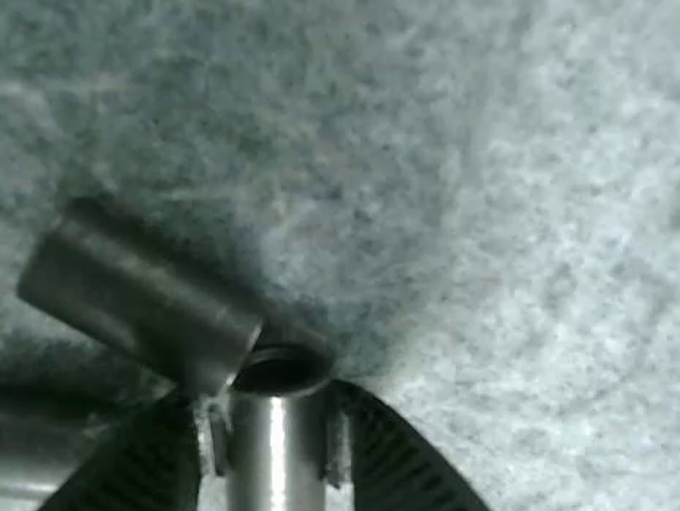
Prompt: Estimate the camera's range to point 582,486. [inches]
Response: 5.5

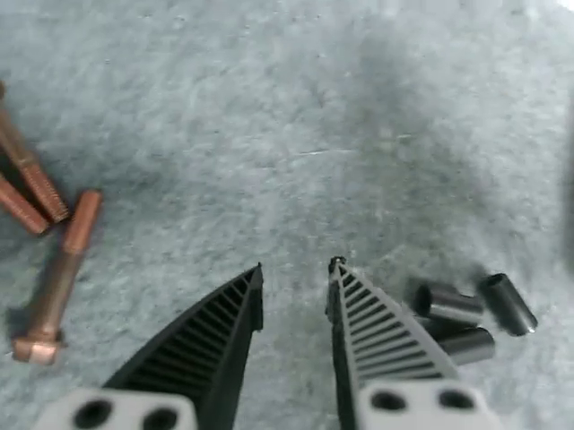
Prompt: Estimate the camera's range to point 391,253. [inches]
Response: 9.2

